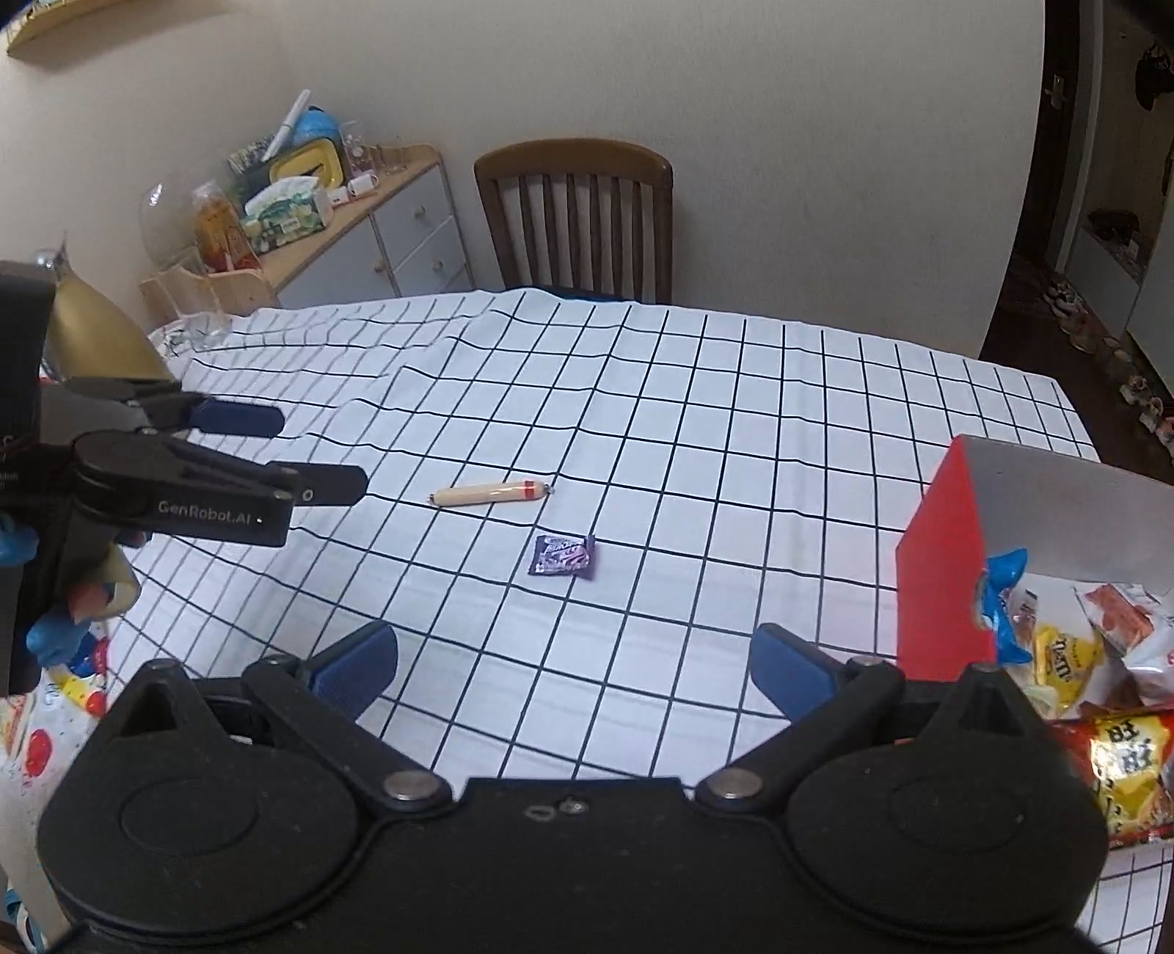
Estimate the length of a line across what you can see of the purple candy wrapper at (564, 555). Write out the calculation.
Actual span ≈ 4.0 cm
Edge pixels: (533, 554), (593, 557)
Span in the image = √((593 - 533)² + (557 - 554)²) = 60 px
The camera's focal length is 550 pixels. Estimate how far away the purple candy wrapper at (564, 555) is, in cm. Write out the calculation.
Distance = focal length × actual span / span in the image = 550 × 4.0 / 60 = 36.7 cm
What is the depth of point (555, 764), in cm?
27.3
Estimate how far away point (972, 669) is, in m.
0.075
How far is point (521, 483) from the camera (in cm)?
39.2
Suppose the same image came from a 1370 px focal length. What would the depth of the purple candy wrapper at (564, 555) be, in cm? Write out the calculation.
Distance = focal length × actual span / span in the image = 1370 × 4.0 / 60 = 91.3 cm
